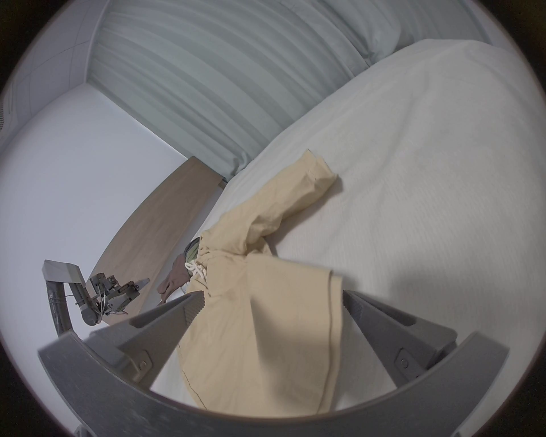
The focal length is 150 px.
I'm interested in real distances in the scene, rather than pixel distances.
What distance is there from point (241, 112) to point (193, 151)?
1.996 ft

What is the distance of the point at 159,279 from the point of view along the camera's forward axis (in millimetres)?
784

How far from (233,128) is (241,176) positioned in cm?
43.2

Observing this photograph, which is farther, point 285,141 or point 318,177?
point 285,141

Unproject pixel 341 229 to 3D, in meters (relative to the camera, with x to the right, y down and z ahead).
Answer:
(0.064, 0.010, 0.128)

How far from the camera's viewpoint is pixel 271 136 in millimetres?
1056

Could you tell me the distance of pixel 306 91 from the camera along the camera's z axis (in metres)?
0.746

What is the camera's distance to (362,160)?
0.161m

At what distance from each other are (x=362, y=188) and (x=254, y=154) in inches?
48.04

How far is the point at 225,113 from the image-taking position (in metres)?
0.982

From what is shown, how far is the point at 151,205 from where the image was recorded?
91.5 cm

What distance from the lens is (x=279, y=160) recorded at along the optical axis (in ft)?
1.610

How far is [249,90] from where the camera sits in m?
0.819

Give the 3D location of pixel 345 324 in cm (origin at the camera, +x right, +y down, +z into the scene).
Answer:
(4.8, 6.9, 7.7)

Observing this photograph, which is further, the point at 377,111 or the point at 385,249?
the point at 377,111

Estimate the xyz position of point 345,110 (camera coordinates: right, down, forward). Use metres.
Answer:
(0.204, -0.301, 0.324)

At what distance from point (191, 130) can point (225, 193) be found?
2.217 feet

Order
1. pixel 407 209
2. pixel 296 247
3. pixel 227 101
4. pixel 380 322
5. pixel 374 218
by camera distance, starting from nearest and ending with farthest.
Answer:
pixel 380 322, pixel 407 209, pixel 374 218, pixel 296 247, pixel 227 101

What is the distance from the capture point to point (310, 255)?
0.139 metres

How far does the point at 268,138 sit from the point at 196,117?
653mm

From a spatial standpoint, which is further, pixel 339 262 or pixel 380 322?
pixel 339 262

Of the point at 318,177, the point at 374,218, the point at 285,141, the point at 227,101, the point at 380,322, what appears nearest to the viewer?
the point at 380,322

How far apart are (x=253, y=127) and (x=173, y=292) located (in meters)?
1.145
